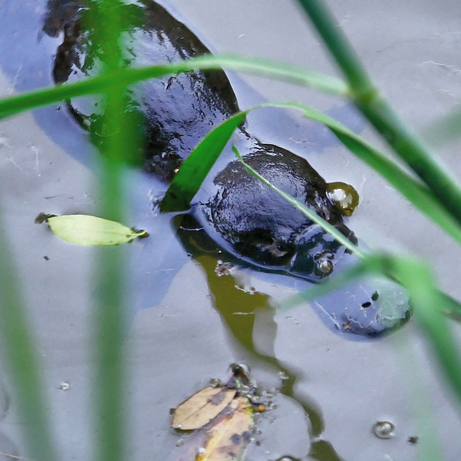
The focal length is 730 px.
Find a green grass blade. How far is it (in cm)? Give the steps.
Position in the image: (303, 209)
Edge pixels: (232, 149), (363, 256)
Size in pixels = √((363 - 232)² + (256 - 149)²) = 169 px
Actual size ≈ 7.4 cm
Distance from the camera = focal length × actual size / size in pixels = 730 × 7.4 / 169 = 32.0 cm
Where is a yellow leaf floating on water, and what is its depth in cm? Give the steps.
Position in the image: (91, 230)
Edge pixels: (48, 222), (146, 235)
Size in pixels = √((146 - 48)² + (235 - 222)²) = 99 px
Actual size ≈ 5.5 cm
Distance from the camera = focal length × actual size / size in pixels = 730 × 5.5 / 99 = 40.6 cm
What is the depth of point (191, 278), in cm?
40.4
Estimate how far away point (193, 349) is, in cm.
38.1
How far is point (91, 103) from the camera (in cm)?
43.3
